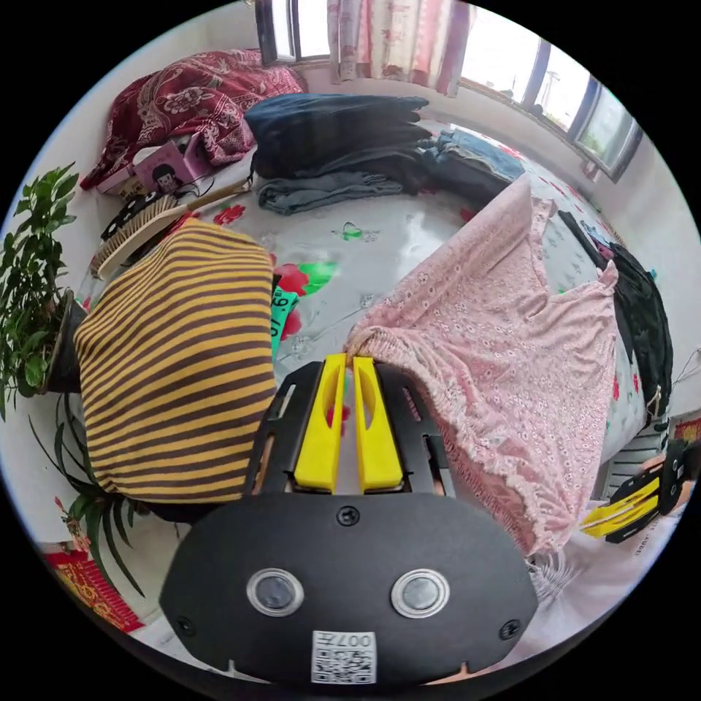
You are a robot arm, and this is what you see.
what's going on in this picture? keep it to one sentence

a black gripper with yellow fingers is at a pink patterned garment on a flowered bed, with a striped item, folded dark clothes, a brush and a potted plant around it.

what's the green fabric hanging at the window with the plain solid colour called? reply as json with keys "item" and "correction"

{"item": "curtain", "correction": "it isn't plain green, it's pinkish and white with a pattern"}

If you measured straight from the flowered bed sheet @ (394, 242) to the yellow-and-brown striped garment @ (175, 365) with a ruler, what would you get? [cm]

Approximately 44.5 cm.

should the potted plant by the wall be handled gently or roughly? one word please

gently

